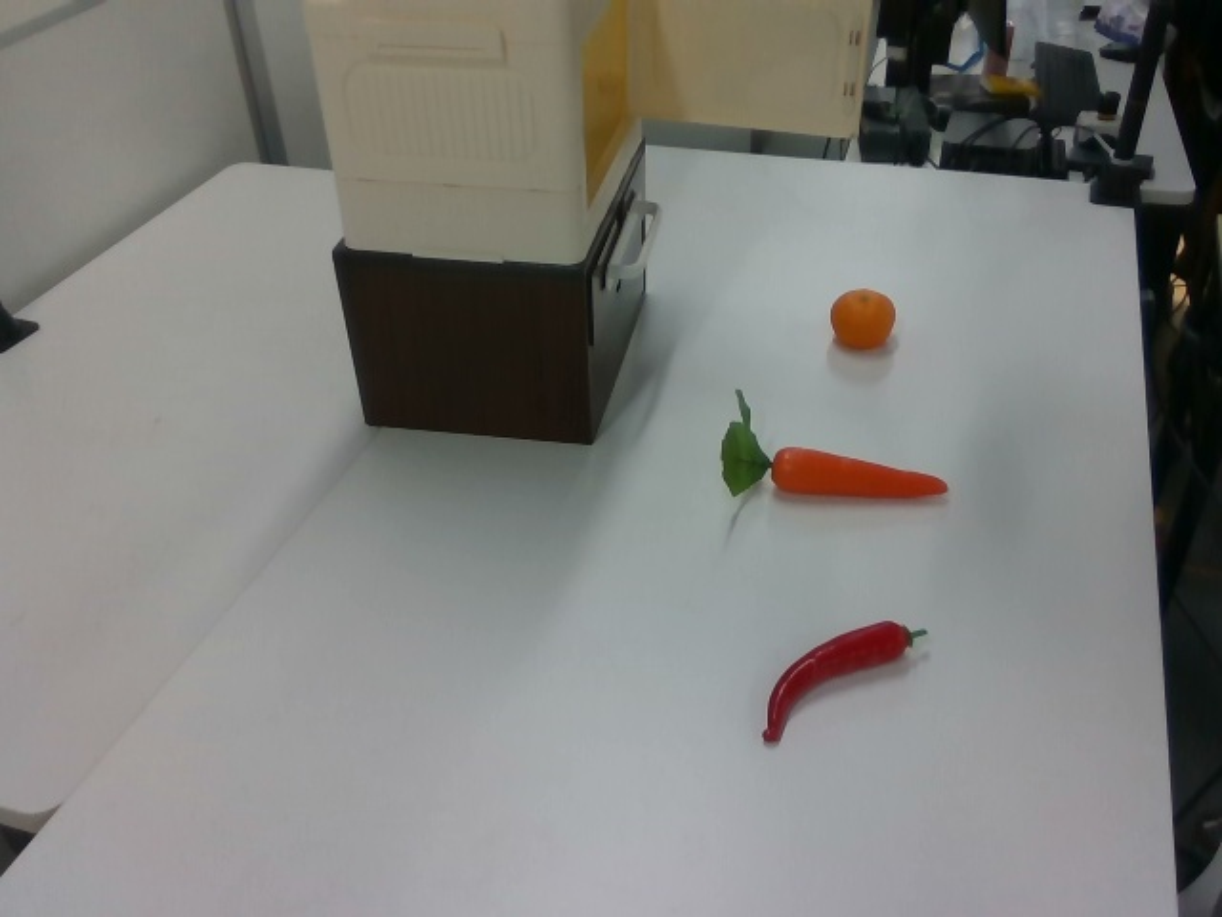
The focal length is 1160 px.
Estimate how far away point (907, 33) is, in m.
1.014
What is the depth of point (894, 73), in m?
1.054
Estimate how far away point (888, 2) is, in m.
1.010
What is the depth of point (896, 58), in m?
1.044
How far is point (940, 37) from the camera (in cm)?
111.2
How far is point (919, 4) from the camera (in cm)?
104.0
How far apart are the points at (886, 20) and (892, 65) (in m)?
0.044
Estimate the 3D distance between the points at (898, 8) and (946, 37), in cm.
12.5
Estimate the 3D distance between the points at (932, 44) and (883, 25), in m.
0.124
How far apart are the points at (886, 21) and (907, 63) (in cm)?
4.6
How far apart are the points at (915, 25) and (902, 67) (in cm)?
3.7
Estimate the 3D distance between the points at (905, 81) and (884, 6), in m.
0.073
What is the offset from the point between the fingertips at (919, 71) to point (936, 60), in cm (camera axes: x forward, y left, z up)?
2.9, -2.4, 2.1
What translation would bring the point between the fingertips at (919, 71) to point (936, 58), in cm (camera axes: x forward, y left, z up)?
2.8, -2.4, 2.2
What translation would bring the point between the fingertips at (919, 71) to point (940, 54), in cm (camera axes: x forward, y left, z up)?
2.4, -2.7, 2.5
